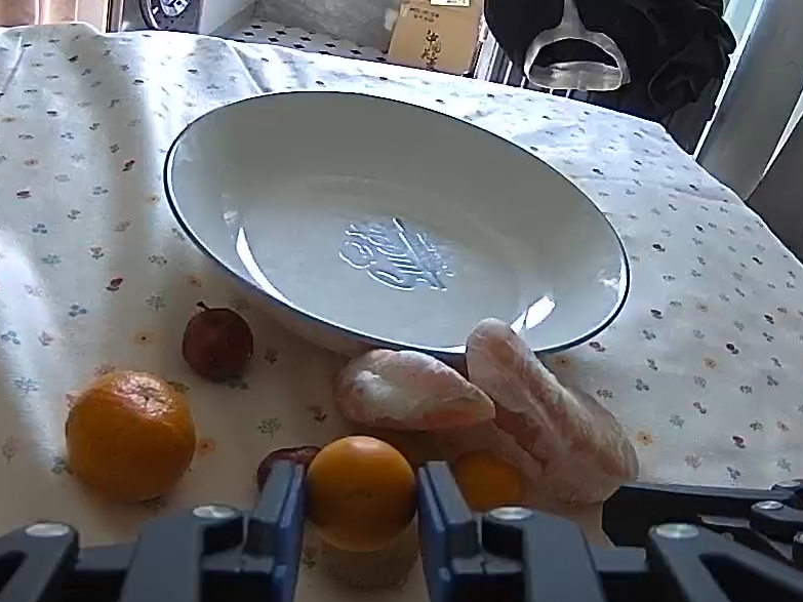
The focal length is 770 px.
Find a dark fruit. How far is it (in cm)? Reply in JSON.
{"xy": [216, 348], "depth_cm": 26.4}
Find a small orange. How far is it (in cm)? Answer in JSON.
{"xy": [130, 436], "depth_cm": 20.6}
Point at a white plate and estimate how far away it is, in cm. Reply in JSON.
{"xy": [387, 223], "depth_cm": 37.4}
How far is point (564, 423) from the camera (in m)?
0.238
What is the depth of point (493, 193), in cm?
39.3
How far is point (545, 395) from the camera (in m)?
0.239
